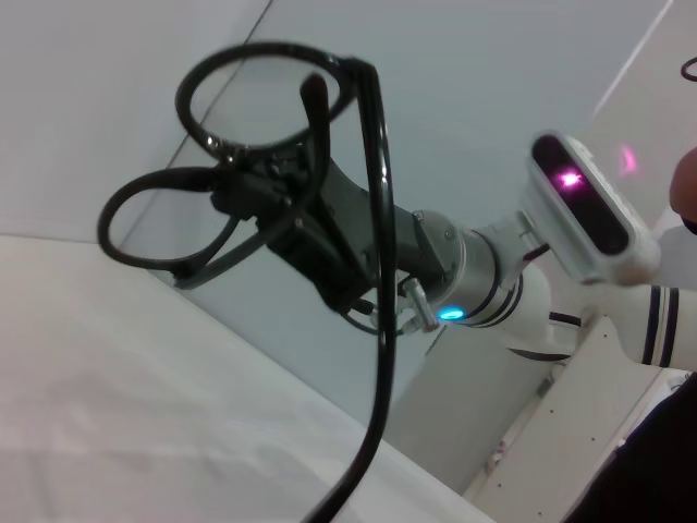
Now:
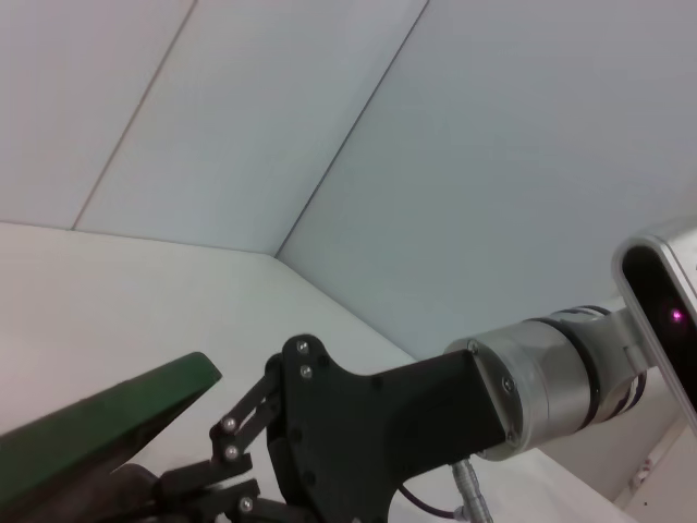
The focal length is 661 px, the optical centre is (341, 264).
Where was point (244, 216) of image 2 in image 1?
[74, 201]
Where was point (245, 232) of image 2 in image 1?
[77, 220]
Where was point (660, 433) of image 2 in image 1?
[513, 416]
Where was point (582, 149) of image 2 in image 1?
[447, 141]
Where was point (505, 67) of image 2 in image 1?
[371, 48]
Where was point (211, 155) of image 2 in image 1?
[26, 128]
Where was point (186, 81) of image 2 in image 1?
out of view
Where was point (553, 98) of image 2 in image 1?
[420, 85]
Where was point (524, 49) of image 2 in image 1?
[390, 31]
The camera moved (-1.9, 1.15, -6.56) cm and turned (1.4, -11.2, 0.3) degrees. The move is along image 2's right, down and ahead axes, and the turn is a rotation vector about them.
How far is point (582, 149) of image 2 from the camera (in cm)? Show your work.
Same point in image 1: (447, 141)
Lens distortion: small
Corrected for the turn = (447, 141) rotated by (-1.4, 11.2, -0.3) degrees = (584, 151)
Disparity in x = 584 - 582 = 2 px, too small to triangulate
Depth ≈ 77.1 cm
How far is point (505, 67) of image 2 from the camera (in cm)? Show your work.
Same point in image 1: (371, 48)
Lens distortion: small
Corrected for the turn = (371, 48) rotated by (-1.4, 11.2, -0.3) degrees = (501, 59)
Disparity in y = 59 - 67 = -8 px, too small to triangulate
Depth ≈ 80.0 cm
